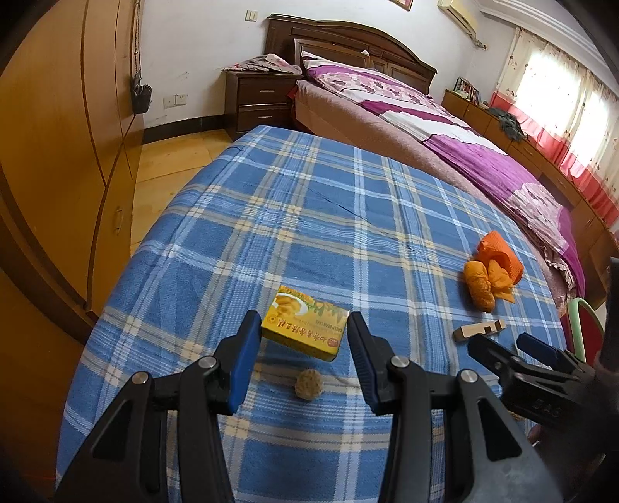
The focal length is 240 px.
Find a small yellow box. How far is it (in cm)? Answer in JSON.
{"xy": [305, 323], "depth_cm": 11.4}
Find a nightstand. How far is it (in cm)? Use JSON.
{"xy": [263, 96], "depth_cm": 128.3}
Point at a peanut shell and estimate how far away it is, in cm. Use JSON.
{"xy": [308, 384], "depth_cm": 12.2}
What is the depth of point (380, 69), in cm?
167.1
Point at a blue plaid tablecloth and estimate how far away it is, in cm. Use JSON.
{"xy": [309, 216], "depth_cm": 22.6}
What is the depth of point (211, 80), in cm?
126.6
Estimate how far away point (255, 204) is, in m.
0.223
